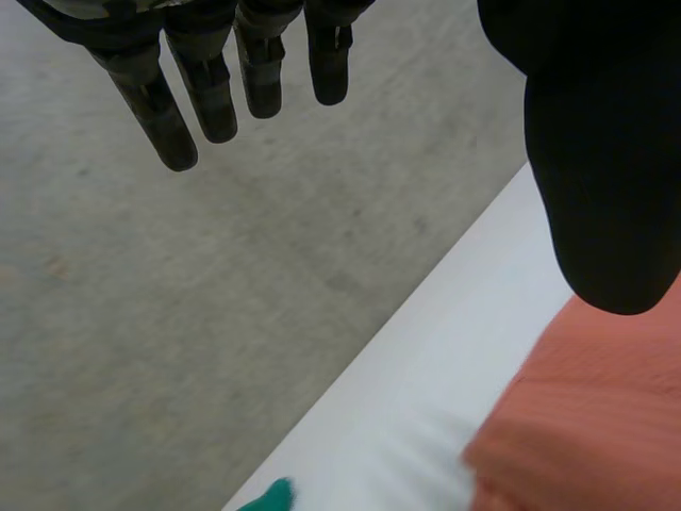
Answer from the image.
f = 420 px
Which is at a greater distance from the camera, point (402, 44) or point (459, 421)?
point (402, 44)
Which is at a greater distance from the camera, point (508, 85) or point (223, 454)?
point (508, 85)
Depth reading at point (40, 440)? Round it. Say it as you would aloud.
twenty-two inches
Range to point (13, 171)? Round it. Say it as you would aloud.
twenty-three inches
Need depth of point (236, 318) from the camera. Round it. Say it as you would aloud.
twenty-five inches
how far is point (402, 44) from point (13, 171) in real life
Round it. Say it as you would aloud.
twenty-six inches
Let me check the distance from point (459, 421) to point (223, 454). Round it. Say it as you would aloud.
sixteen inches
